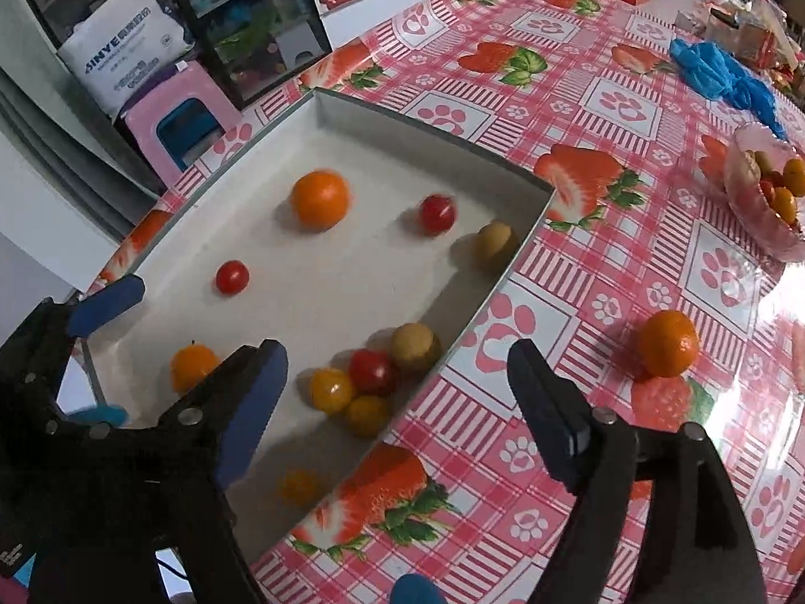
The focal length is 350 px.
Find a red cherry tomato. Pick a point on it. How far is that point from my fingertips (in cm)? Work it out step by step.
Where the fingertips would meet: at (398, 350), depth ≈ 12.9 cm
Red cherry tomato: at (437, 211), depth ≈ 20.5 cm
Forward = object depth - fingertip depth = 20.5 - 12.9 = 7.6 cm
Right of the fingertips ≈ 2.4 cm
Down from the fingertips ≈ -6.2 cm
Distance = sqrt(forward^2 + right^2 + down^2) = sqrt(7.6^2 + 2.4^2 + (-6.2)^2) = 10.1 cm
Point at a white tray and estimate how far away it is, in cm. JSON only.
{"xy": [334, 292], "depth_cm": 20.8}
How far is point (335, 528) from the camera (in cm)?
14.2
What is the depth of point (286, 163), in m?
0.275
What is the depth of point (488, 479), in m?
0.144
